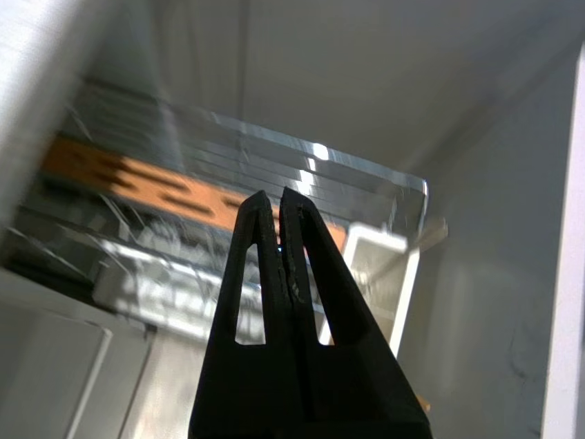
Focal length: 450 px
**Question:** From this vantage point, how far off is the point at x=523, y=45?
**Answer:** The camera is 0.477 m from the point at x=523, y=45.

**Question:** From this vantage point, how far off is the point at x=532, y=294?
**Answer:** The camera is 0.293 m from the point at x=532, y=294.

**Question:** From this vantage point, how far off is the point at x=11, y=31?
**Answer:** The camera is 0.247 m from the point at x=11, y=31.

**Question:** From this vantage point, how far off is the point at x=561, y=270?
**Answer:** The camera is 0.276 m from the point at x=561, y=270.

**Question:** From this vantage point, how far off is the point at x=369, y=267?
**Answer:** The camera is 0.523 m from the point at x=369, y=267.

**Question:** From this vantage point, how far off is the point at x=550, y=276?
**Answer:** The camera is 0.282 m from the point at x=550, y=276.

